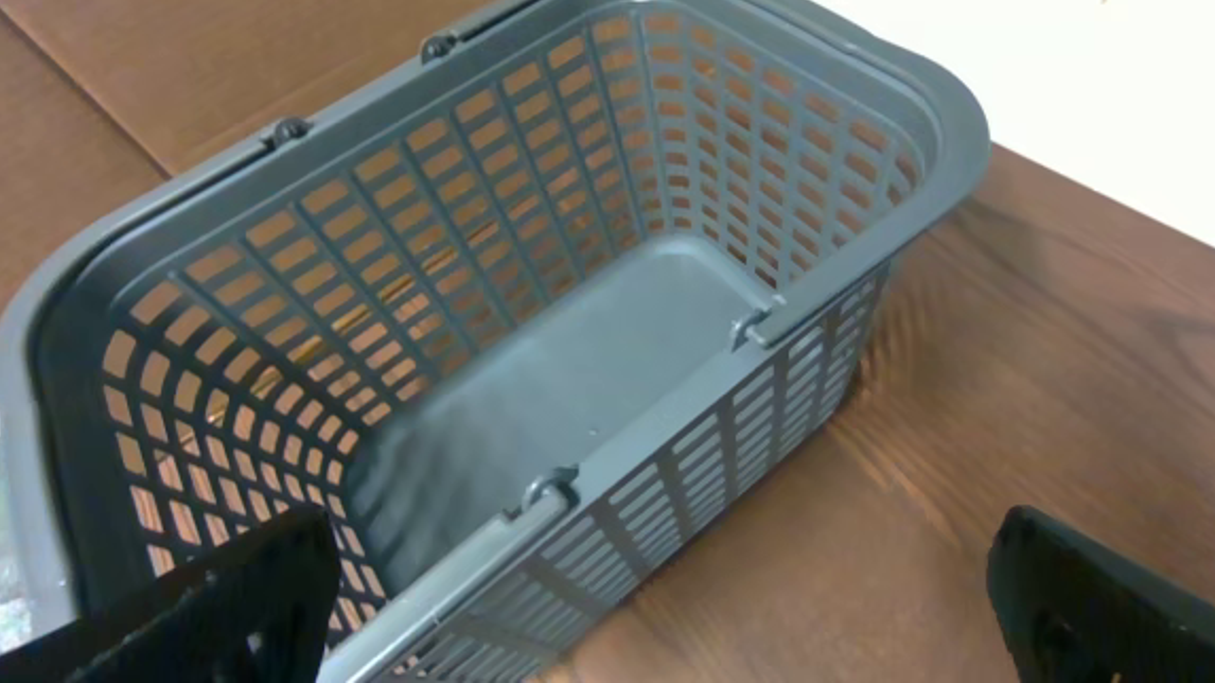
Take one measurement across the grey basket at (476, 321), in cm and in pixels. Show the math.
True size ≈ 42.0 cm
Edges: (34, 602), (964, 89)
Apparent size = √((964 - 34)² + (602 - 89)²) = 1062 px
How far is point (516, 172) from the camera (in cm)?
48.4
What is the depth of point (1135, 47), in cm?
52.2
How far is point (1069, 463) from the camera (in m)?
0.49
